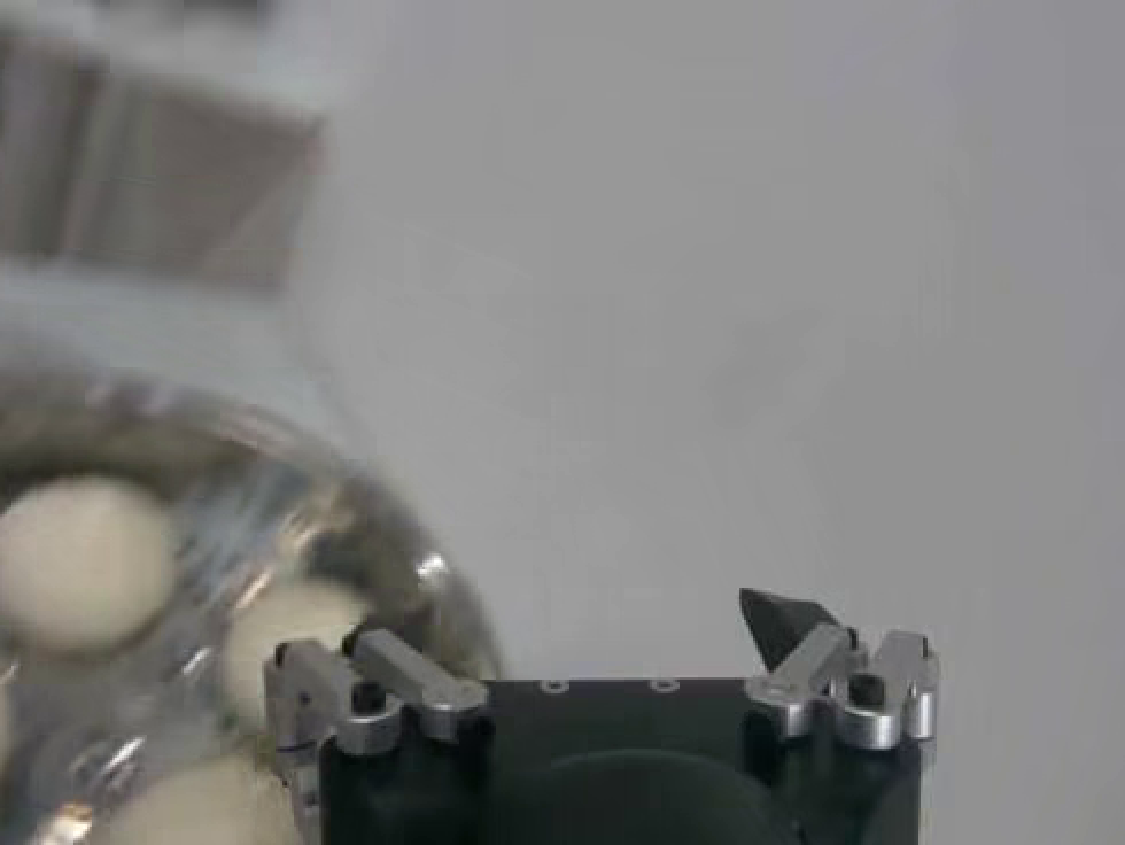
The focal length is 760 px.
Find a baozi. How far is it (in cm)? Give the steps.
Position in the image: (76, 556)
Opposite edges: (78, 476), (78, 650)
Span in pixels = 650 - 476 = 174 px
Actual span ~ 7.7 cm
Distance = focal length * actual span / span in pixels = 760 * 7.7 / 174 = 33.6 cm
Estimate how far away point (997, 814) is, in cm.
37.4
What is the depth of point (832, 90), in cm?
44.2
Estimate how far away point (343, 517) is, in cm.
38.1
